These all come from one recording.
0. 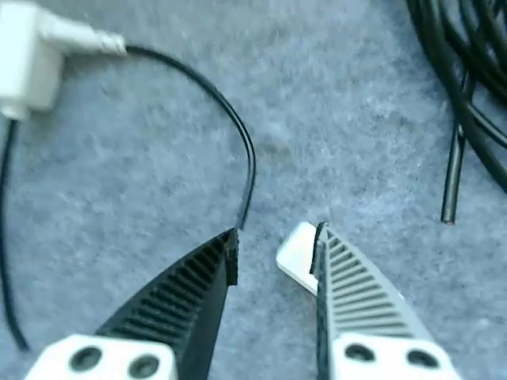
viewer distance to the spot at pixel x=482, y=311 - 150 mm
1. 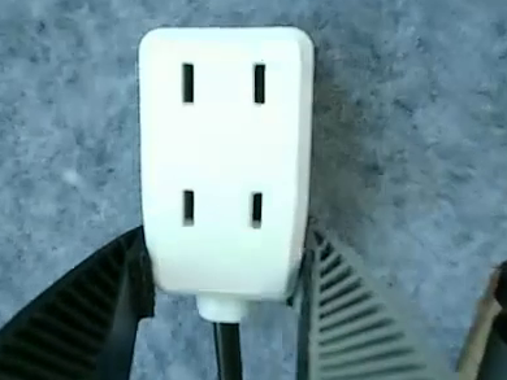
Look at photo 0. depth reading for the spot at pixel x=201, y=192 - 175 mm
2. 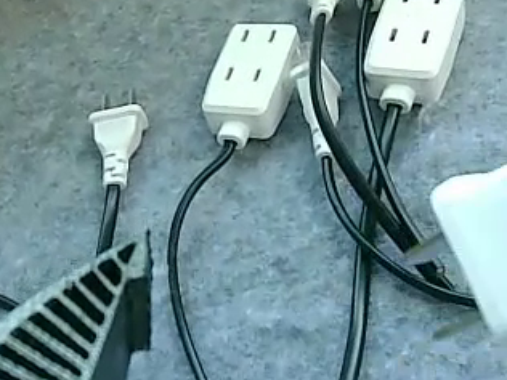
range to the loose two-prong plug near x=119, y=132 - 293 mm
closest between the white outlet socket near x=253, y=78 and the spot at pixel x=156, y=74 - the white outlet socket near x=253, y=78
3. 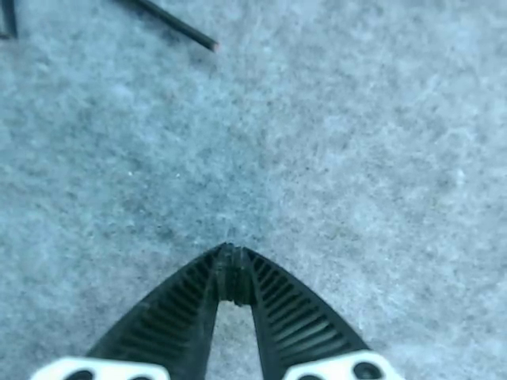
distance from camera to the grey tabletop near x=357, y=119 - 122 mm
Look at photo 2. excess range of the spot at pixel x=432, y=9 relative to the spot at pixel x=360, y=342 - 57 mm
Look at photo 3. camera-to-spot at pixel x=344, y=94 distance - 121 mm
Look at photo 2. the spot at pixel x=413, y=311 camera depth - 232 mm
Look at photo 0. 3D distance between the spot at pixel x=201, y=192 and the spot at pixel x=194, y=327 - 94 mm
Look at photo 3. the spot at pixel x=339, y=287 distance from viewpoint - 131 mm
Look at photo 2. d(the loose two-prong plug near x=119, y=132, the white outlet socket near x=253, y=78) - 59 mm
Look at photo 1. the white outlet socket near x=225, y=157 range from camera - 107 mm
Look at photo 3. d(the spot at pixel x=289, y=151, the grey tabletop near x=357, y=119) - 25 mm
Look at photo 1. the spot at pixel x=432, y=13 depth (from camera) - 117 mm
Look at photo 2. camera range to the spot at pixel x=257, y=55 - 289 mm
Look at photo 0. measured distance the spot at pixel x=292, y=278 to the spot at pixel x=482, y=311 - 80 mm
